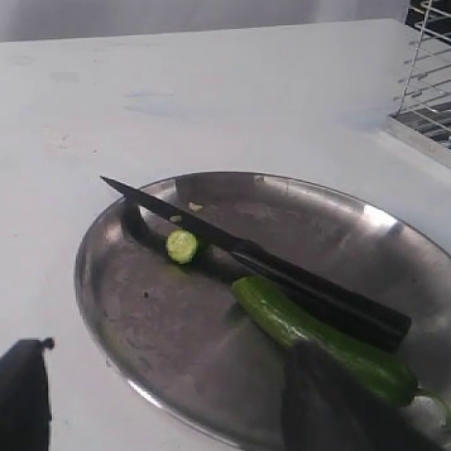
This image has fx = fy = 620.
Determine if the end effector, advanced 400 mm along its pointing direction, would still be short of the green vegetable. Answer in JSON. Answer: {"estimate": false}
What's the approach-axis offset to the steel plate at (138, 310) from the fingertips (mm)? Answer in JSON. Answer: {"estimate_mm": 210}
Is the small cut slice positioned less than 160 mm from the arm's fingertips? Answer in JSON. Answer: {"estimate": false}
How distant is the black knife from the gripper fingertips (mm)? Answer in JSON. Answer: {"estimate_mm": 263}
